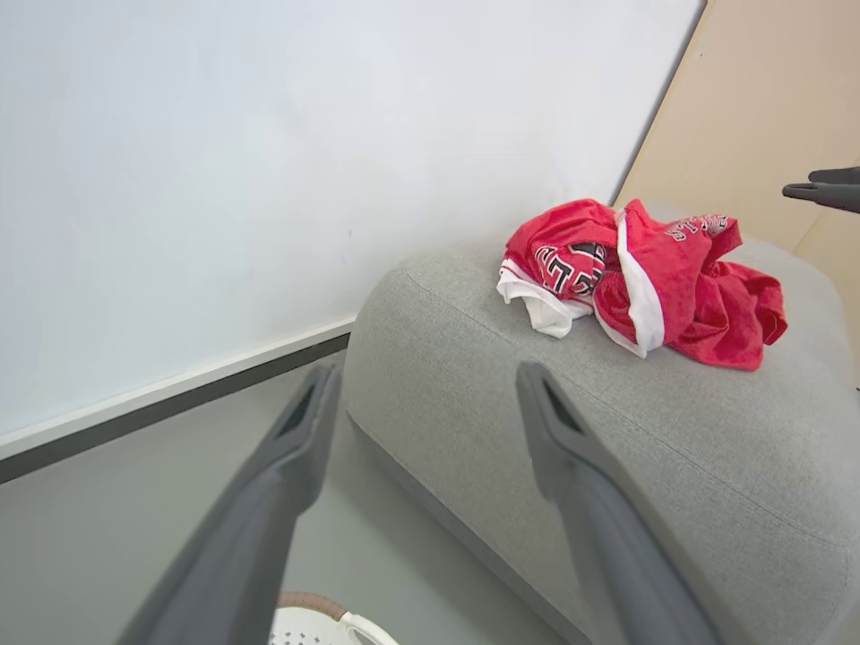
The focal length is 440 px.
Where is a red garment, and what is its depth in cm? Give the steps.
Location: (693, 303)
Endpoints: (506, 254), (782, 304)
Span in the image = √((782 - 506)² + (304 - 254)²) = 280 px
True span ≈ 27.2 cm
Distance = focal length · true span / span in the image = 440 · 27.2 / 280 = 42.7 cm
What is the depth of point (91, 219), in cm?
44.8
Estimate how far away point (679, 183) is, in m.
1.34
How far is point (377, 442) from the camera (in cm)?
56.9
